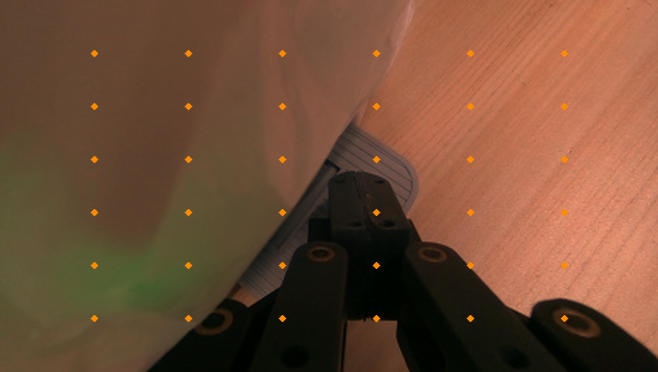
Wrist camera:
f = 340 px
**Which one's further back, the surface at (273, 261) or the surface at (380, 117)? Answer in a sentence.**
Depth comparison of the surface at (273, 261) and the surface at (380, 117): the farther is the surface at (380, 117).

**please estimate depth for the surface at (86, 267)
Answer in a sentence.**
Relative to the camera, the surface at (86, 267) sits at a depth of 7.4 centimetres.

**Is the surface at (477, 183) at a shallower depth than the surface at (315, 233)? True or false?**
False.

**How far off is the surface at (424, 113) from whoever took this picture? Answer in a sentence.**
From the look of it, the surface at (424, 113) is 13.7 centimetres from the camera.

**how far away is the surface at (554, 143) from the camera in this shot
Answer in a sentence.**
The surface at (554, 143) sits 12.2 centimetres from the camera.

